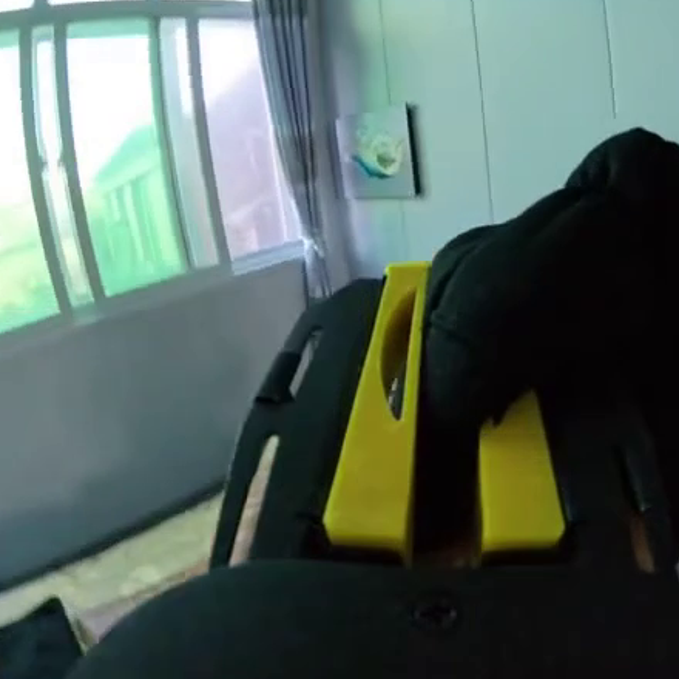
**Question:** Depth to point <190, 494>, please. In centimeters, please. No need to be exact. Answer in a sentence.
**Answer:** The estimated depth of point <190, 494> from the camera is 227 centimeters.

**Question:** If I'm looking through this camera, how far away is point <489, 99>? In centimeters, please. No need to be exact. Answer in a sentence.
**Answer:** Point <489, 99> appears at a camera distance of 147 centimeters.

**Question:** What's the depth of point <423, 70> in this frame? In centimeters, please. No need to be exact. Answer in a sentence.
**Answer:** In camera coordinates, point <423, 70> has a depth of 167 centimeters.

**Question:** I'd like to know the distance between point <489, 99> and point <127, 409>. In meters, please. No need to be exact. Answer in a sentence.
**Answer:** Point <489, 99> and point <127, 409> are 2.14 meters apart.

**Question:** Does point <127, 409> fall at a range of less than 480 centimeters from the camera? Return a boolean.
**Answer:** True

